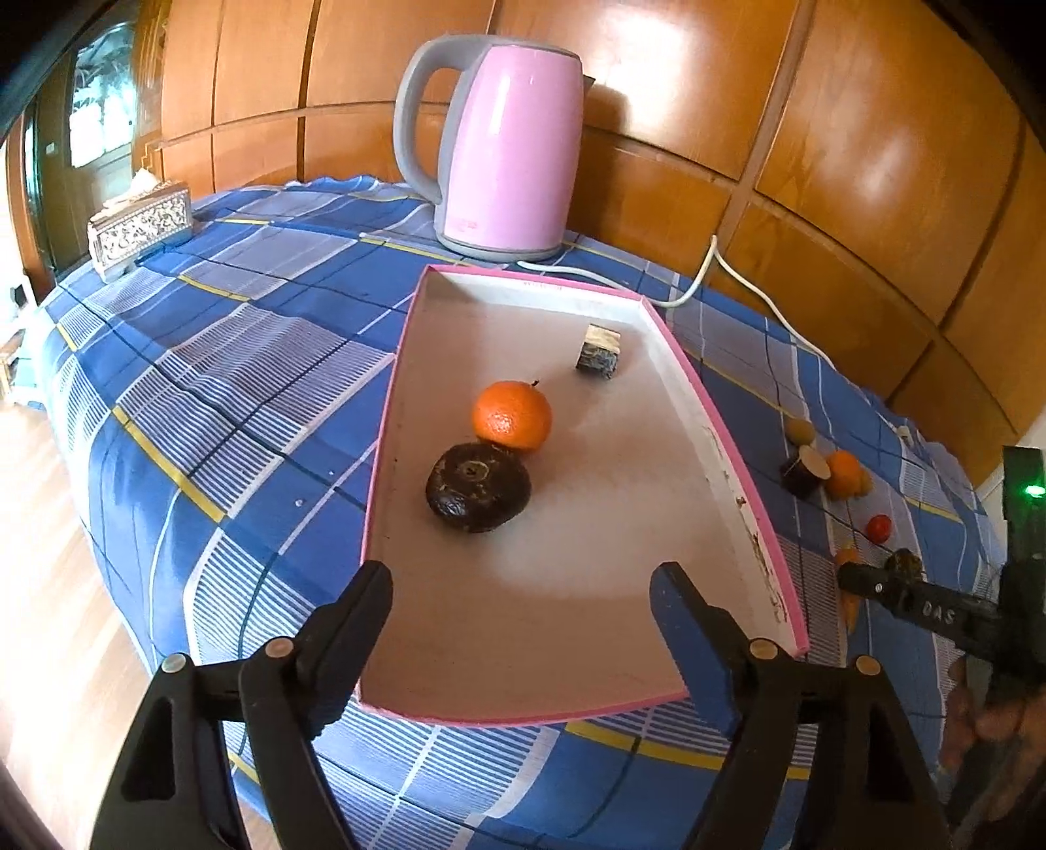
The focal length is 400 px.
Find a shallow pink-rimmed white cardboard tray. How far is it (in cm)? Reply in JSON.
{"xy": [713, 421], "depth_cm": 22.3}
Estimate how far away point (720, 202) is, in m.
0.395
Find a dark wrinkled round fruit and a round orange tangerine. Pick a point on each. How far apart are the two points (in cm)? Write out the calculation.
Dark wrinkled round fruit: pixel (476, 488), depth ≈ 16.4 cm
Round orange tangerine: pixel (511, 416), depth ≈ 18.3 cm
Gap in the image plane ≈ 3.4 cm
Depth gap = 18.3 - 16.4 = 1.9 cm
Straight-line distance = sqrt(gap in the image plane^2 + depth gap^2) = sqrt(3.4^2 + 1.9^2) = 3.9 cm
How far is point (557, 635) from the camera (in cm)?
15.2
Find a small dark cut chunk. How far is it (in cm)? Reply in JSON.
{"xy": [597, 353], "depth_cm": 24.7}
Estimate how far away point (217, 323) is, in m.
0.249
